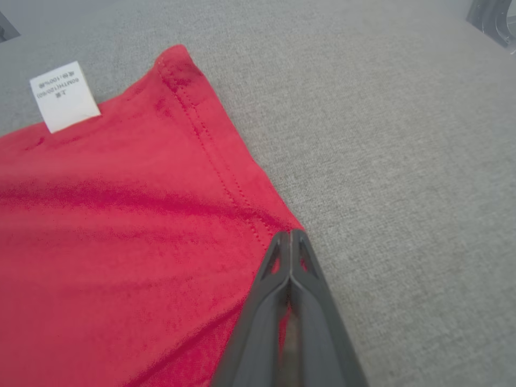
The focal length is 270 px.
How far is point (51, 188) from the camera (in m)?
0.11
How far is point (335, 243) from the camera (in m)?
0.10
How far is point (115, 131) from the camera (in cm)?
13.2
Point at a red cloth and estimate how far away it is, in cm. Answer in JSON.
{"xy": [115, 215], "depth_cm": 10.9}
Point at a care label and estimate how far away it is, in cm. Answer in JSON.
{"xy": [62, 94], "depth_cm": 13.3}
